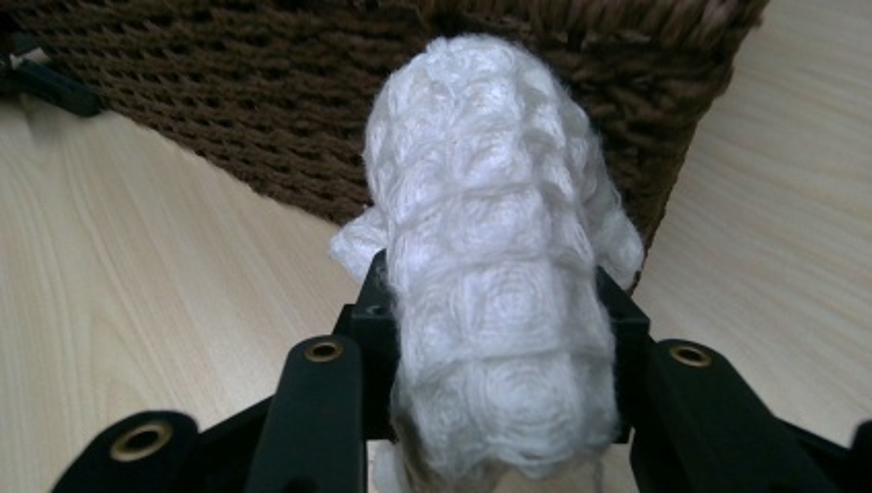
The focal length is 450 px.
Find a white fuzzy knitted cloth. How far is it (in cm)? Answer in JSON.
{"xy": [498, 278], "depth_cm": 6.2}
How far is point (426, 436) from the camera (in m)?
0.064
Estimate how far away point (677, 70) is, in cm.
7.7
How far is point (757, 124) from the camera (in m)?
0.217
